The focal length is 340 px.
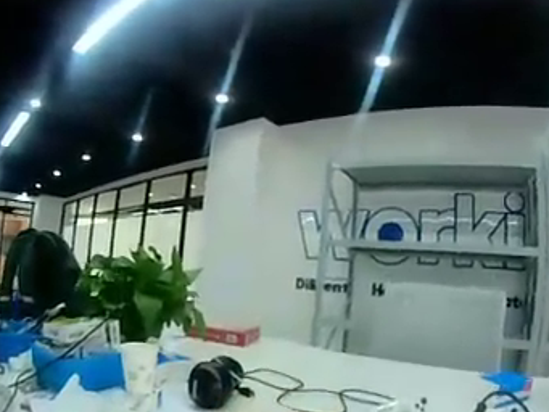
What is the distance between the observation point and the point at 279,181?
3364mm

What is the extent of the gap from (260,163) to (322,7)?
1649 millimetres

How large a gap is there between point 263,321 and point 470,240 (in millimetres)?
1993

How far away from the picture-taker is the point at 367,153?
9.582 ft

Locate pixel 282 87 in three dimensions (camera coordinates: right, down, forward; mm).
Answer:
(67, -1130, 3112)

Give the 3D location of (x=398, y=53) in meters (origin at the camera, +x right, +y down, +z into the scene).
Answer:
(0.931, -1.232, 2.372)

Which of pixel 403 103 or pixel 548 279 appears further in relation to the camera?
pixel 403 103

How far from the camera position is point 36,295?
0.858 metres

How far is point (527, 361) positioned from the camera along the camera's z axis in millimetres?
1414

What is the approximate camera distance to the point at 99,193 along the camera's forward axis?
19.667ft

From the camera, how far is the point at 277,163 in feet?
11.226

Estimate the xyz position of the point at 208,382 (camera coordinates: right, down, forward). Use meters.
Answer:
(-0.120, 0.306, 0.537)

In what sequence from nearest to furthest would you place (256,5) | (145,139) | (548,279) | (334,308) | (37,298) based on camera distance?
(37,298)
(548,279)
(256,5)
(334,308)
(145,139)

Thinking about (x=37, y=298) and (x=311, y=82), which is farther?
(x=311, y=82)

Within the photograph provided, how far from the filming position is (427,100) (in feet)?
8.919

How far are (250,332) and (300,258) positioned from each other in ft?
6.393

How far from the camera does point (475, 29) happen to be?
1876 mm

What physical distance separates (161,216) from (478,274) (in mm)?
4132

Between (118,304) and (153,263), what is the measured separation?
17.4 cm

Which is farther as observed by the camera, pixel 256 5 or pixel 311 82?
pixel 311 82

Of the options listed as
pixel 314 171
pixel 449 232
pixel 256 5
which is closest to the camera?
pixel 256 5

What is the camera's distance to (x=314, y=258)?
2.997 meters

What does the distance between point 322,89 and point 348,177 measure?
2.937ft
